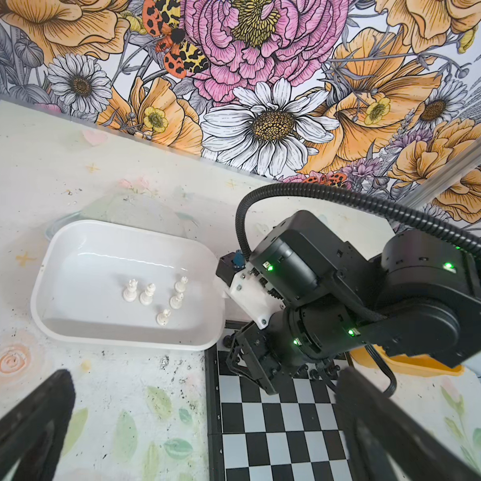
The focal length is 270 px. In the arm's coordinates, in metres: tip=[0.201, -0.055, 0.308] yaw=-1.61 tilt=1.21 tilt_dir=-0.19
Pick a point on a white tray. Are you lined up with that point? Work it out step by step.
White tray: at (97, 254)
Going straight down, the gripper lands at: (107, 455)
Gap right in the picture ~ -0.068 m
Gap up in the picture ~ 0.237 m
Picture right, in the arm's axes = (cos(yaw), sin(yaw)) = (cos(-1.61), sin(-1.61)) = (-0.039, -0.999)
Picture up, in the arm's axes = (-sin(yaw), cos(yaw)) = (0.999, -0.039)
Move = gap right * picture right + gap up * picture up = -0.068 * (-0.039, -0.999) + 0.237 * (0.999, -0.039) = (0.239, 0.059) m
Goal = tip + move = (0.201, -0.055) + (0.239, 0.059) = (0.440, 0.004) m
Distance to move = sqrt(0.239**2 + 0.059**2) = 0.246 m
Lined up (within 0.02 m)? 0.246 >= 0.02, so no
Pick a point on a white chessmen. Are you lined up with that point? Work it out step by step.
White chessmen: at (129, 294)
Going straight down, the gripper lands at: (107, 455)
Gap right in the picture ~ -0.009 m (measured in the arm's xy plane; from this camera angle, the point appears right of the landing spot)
Gap up in the picture ~ 0.180 m
Picture right, in the arm's axes = (cos(yaw), sin(yaw)) = (cos(-1.61), sin(-1.61)) = (-0.039, -0.999)
Picture up, in the arm's axes = (-sin(yaw), cos(yaw)) = (0.999, -0.039)
Move = gap right * picture right + gap up * picture up = -0.009 * (-0.039, -0.999) + 0.180 * (0.999, -0.039) = (0.180, 0.002) m
Goal = tip + move = (0.201, -0.055) + (0.180, 0.002) = (0.381, -0.053) m
Distance to move = sqrt(0.180**2 + 0.002**2) = 0.180 m
Lined up (within 0.02 m)? 0.180 >= 0.02, so no
